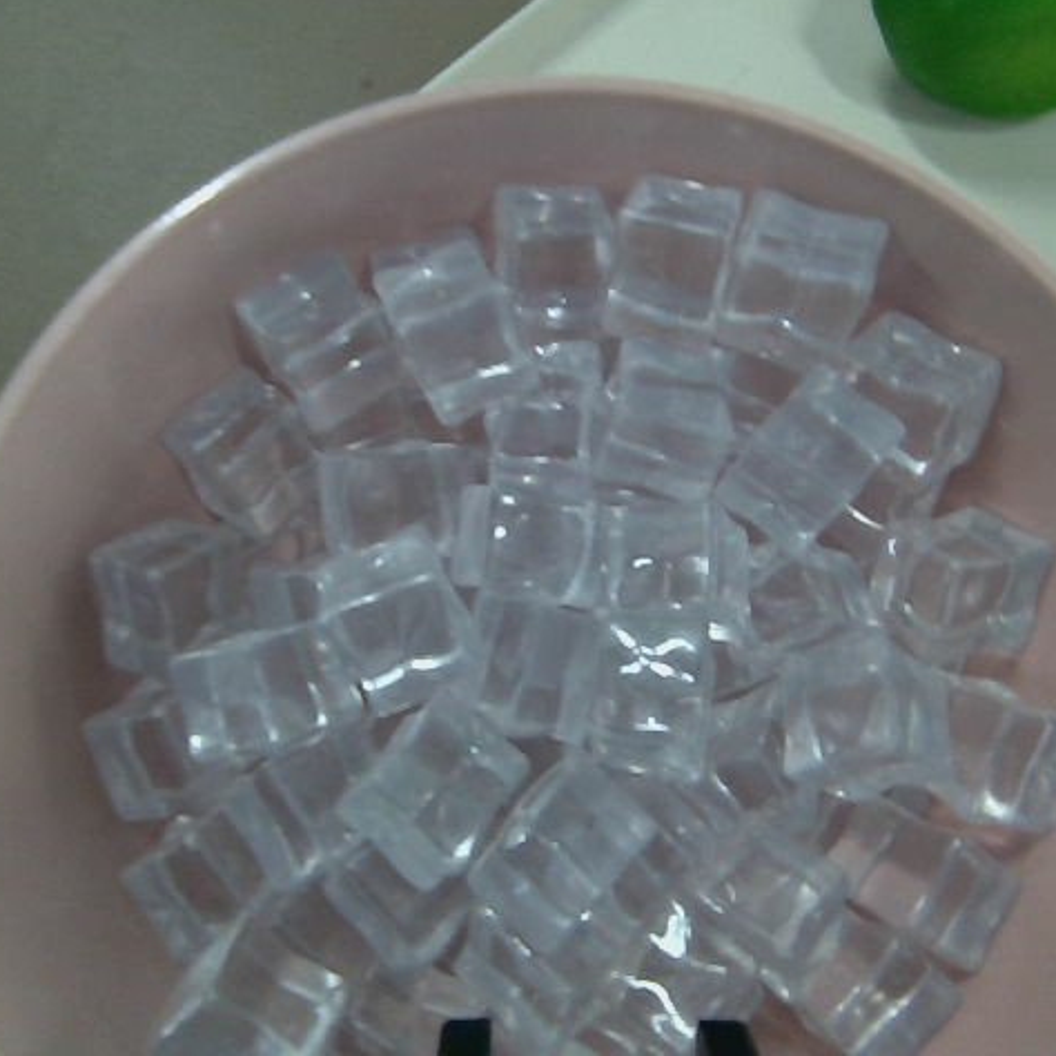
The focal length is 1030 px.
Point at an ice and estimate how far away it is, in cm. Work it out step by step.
Position in the image: (446, 308)
Edge pixels: (421, 241), (487, 404)
Size in pixels = √((487 - 421)² + (404 - 241)²) = 176 px
True size ≈ 3.4 cm
Depth = focal length × true size / size in pixels = 1030 × 3.4 / 176 = 19.9 cm
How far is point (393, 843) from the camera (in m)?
0.19
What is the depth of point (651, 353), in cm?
19.9
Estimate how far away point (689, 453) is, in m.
0.20
